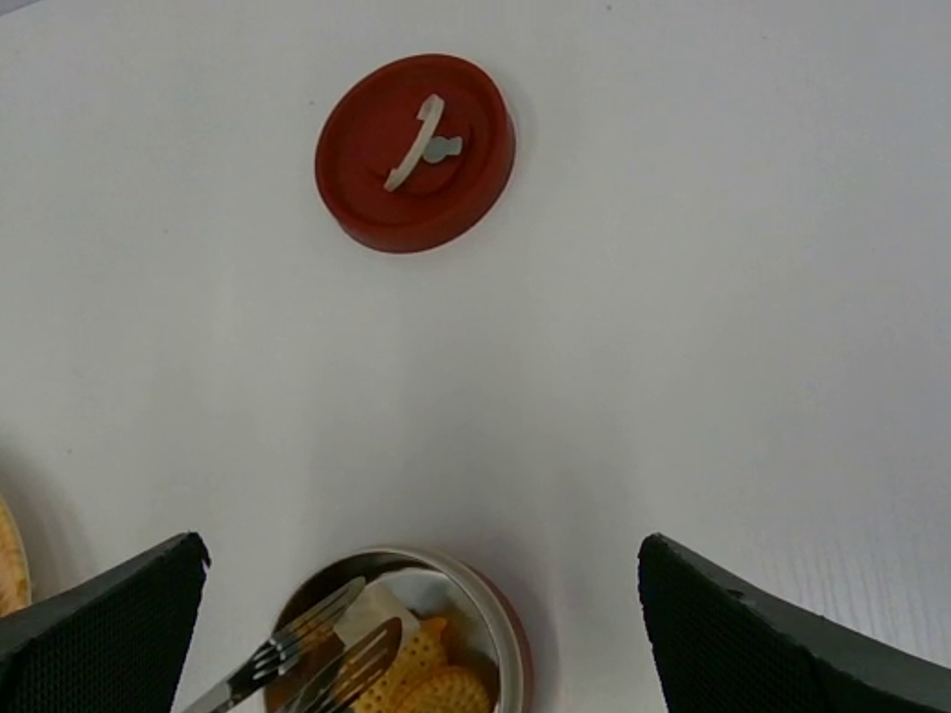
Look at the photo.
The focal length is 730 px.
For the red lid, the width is eleven centimetres.
